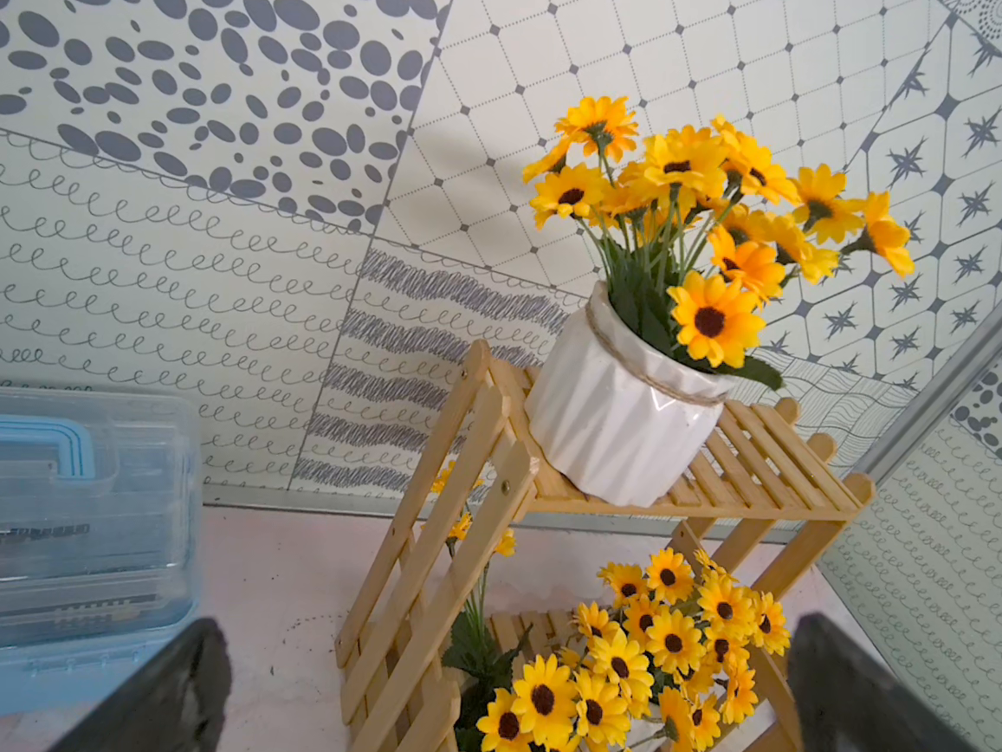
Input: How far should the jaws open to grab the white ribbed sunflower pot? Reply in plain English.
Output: About 8.6 cm, judging by the image.
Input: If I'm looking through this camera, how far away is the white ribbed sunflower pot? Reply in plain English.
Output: It's 27.4 cm away.
